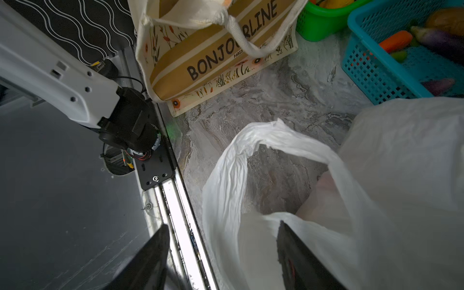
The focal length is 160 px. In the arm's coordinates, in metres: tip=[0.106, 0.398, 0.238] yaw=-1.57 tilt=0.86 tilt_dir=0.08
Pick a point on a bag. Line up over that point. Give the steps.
Bag: at (194, 56)
Where the gripper would land: (233, 218)
Offset right in the image ~ -0.054 m
Offset up in the image ~ 0.237 m
Image right, in the arm's axes = (cos(yaw), sin(yaw)) = (cos(-1.57), sin(-1.57)) = (0.001, -1.000)
Image up, in the arm's axes = (-sin(yaw), cos(yaw)) = (1.000, 0.001)
Move = offset right * image right + offset up * image up = -0.054 * (0.001, -1.000) + 0.237 * (1.000, 0.001) = (0.237, 0.054) m
Target = tip + move = (0.106, 0.398) + (0.237, 0.054) = (0.343, 0.452) m
Length of the move = sqrt(0.237**2 + 0.054**2) = 0.243 m
Already lined up (within 0.02 m)? 0.243 >= 0.02, so no
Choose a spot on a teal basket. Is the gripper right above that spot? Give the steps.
Teal basket: at (387, 80)
Where the gripper would land: (233, 218)
Offset right in the image ~ 0.286 m
Offset up in the image ~ 0.213 m
Image right, in the arm's axes = (cos(yaw), sin(yaw)) = (cos(-1.57), sin(-1.57)) = (0.001, -1.000)
Image up, in the arm's axes = (-sin(yaw), cos(yaw)) = (1.000, 0.001)
Move = offset right * image right + offset up * image up = 0.286 * (0.001, -1.000) + 0.213 * (1.000, 0.001) = (0.213, -0.286) m
Target = tip + move = (0.106, 0.398) + (0.213, -0.286) = (0.319, 0.112) m
Length of the move = sqrt(0.213**2 + (-0.286)**2) = 0.357 m
Lined up (within 0.02 m)? 0.357 >= 0.02, so no
